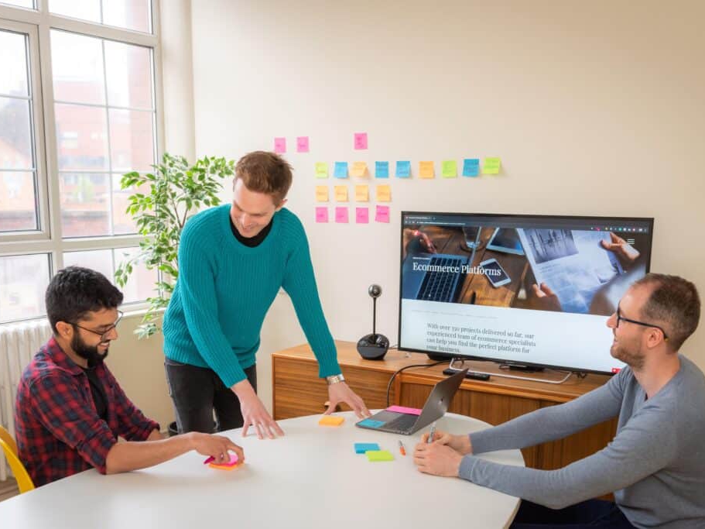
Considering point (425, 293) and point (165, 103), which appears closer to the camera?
point (425, 293)

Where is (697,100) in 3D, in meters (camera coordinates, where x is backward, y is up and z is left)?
(-2.69, 0.68, -1.43)

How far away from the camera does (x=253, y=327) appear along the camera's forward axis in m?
2.34

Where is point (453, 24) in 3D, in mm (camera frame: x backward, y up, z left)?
(-3175, 1164, -492)

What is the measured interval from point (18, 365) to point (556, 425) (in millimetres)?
2640

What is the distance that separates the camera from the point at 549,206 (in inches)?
119

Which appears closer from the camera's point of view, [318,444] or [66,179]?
[318,444]

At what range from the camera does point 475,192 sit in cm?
320

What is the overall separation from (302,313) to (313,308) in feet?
0.15

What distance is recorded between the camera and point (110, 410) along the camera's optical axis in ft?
6.64

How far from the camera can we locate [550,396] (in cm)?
265

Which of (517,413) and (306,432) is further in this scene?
(517,413)

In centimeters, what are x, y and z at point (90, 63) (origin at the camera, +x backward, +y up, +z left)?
(-383, 116, 152)

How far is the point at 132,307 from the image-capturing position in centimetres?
403

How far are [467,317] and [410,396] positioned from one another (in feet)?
1.45

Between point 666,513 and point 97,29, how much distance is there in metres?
3.70

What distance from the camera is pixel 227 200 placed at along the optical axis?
401cm

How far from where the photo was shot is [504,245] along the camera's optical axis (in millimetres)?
2910

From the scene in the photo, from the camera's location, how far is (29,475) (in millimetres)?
1790

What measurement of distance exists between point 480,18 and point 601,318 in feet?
4.95

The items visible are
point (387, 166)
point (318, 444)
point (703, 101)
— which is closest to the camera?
point (318, 444)

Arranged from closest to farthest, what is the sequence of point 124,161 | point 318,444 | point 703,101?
1. point 318,444
2. point 703,101
3. point 124,161

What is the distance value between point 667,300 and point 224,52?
3.04m
